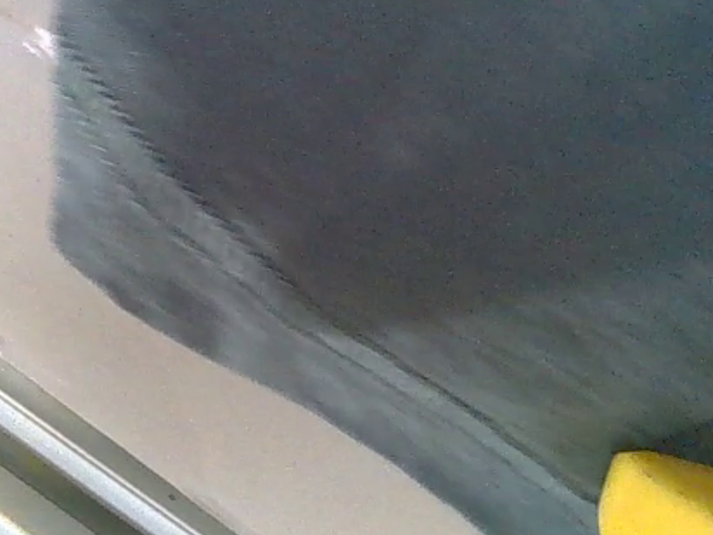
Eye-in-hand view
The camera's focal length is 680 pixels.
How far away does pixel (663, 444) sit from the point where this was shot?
Pixel (663, 444) is at a depth of 0.10 meters.
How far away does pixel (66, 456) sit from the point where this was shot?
Pixel (66, 456) is at a depth of 0.12 meters.
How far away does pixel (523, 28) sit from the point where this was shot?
Pixel (523, 28) is at a depth of 0.08 meters.
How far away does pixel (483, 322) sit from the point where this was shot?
Pixel (483, 322) is at a depth of 0.10 meters.
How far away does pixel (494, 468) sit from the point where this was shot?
Pixel (494, 468) is at a depth of 0.11 meters.
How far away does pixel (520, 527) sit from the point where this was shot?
Pixel (520, 527) is at a depth of 0.11 meters.
